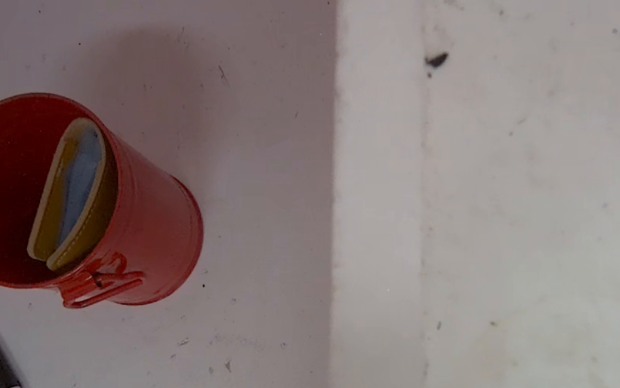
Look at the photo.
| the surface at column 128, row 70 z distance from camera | 0.42 m |
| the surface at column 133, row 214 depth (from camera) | 0.29 m |
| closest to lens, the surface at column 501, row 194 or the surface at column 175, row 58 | the surface at column 501, row 194 |
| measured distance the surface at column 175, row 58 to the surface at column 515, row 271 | 0.35 m |
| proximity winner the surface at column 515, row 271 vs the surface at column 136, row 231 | the surface at column 515, row 271 |
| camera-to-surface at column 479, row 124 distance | 0.12 m |
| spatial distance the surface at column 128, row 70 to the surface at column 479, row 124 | 0.35 m |
